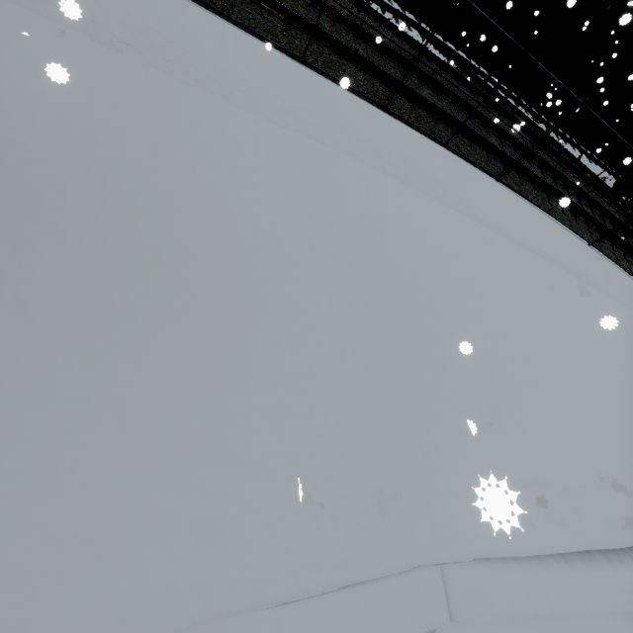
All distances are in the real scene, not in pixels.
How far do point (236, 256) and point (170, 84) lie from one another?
2.48 metres

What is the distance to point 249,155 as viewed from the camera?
12.3 feet

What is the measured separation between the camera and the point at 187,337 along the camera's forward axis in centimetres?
232

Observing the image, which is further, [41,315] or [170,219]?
[170,219]

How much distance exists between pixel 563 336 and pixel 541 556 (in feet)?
12.1

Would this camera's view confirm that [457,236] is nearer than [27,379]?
No

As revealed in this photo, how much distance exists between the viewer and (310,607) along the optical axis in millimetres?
1847

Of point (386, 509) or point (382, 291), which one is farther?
point (382, 291)

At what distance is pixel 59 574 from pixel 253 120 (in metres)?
4.63

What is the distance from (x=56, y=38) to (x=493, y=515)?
5148 millimetres

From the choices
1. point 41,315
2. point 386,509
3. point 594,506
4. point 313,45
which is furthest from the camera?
point 313,45

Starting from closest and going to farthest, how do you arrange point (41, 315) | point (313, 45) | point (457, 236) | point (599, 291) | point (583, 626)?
point (41, 315)
point (583, 626)
point (457, 236)
point (313, 45)
point (599, 291)

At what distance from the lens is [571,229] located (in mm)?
9289

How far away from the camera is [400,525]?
7.77 ft

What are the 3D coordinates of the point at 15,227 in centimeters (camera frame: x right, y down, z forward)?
(-204, -60, 214)

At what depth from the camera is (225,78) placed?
4594 millimetres

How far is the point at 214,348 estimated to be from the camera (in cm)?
237

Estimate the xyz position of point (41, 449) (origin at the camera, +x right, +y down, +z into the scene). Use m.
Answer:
(-1.46, 0.70, 1.67)

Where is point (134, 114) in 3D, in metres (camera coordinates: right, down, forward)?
(-1.84, -2.04, 3.19)

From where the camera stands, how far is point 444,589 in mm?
2279

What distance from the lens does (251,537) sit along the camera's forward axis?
1920 mm

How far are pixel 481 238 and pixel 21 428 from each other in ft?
20.9

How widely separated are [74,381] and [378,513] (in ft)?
7.28
